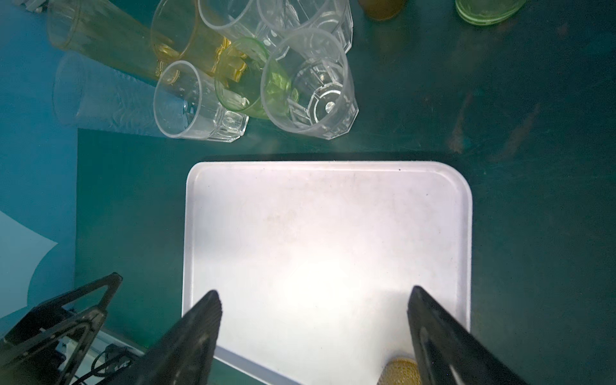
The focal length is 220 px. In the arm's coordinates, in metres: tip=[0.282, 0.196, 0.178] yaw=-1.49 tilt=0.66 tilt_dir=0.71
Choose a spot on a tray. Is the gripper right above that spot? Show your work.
Tray: pixel (313, 242)
Going straight down, the gripper lands at: (368, 231)
Gap right in the image ≈ -0.068 m
Gap up in the image ≈ -0.018 m
Image right, in the arm's axes = (cos(yaw), sin(yaw)) = (cos(-1.49), sin(-1.49)) = (0.081, -0.997)
Image up, in the arm's axes = (-sin(yaw), cos(yaw)) = (0.997, 0.081)
Move = gap right × image right + gap up × image up = -0.068 × (0.081, -0.997) + (-0.018) × (0.997, 0.081) = (-0.023, 0.066) m
New position = tip + move = (0.282, 0.196) + (-0.023, 0.066) = (0.259, 0.262) m
Length of the move = √((-0.023)² + 0.066²) = 0.070 m
Lined up (within 0.02 m)? 0.070 ≥ 0.02, so no
